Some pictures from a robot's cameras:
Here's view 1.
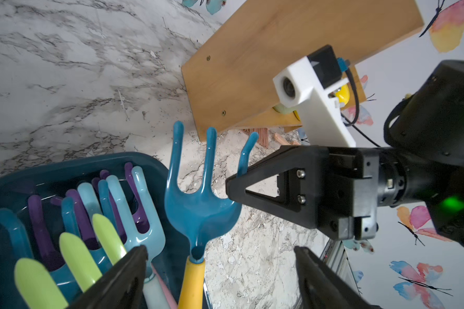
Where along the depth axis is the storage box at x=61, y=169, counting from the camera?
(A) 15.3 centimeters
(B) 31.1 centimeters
A

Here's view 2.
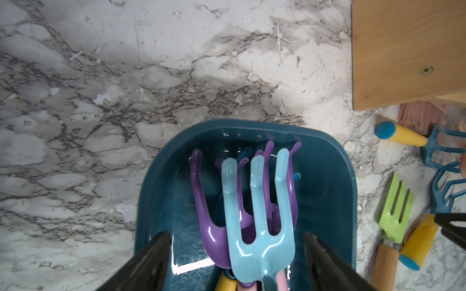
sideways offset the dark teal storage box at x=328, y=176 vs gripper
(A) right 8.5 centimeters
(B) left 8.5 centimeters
A

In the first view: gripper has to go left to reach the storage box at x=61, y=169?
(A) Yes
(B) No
A

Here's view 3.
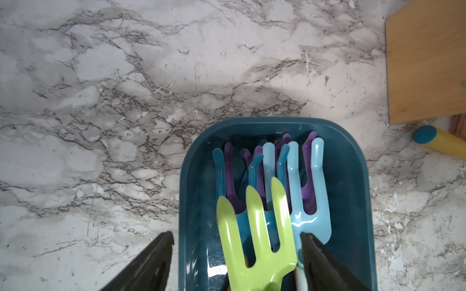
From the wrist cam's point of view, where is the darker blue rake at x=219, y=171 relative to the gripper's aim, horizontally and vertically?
left 1.5 centimeters / up 0.1 centimeters

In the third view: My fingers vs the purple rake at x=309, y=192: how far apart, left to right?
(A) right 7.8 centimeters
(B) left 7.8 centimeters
A

